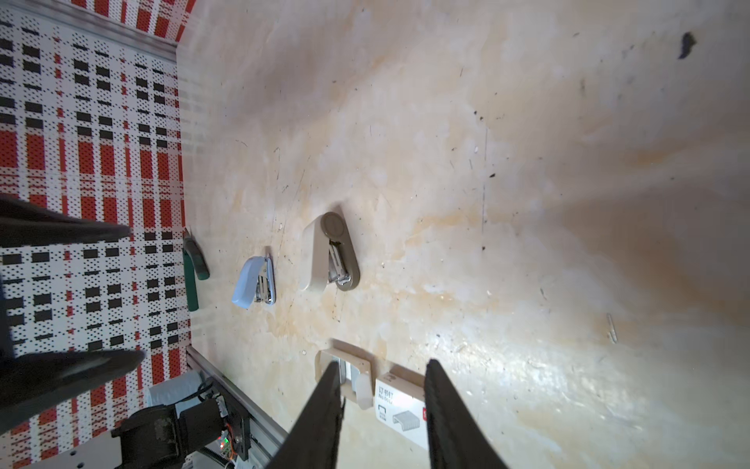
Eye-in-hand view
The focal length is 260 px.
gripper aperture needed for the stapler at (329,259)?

4.5 cm

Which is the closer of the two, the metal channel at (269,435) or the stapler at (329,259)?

the stapler

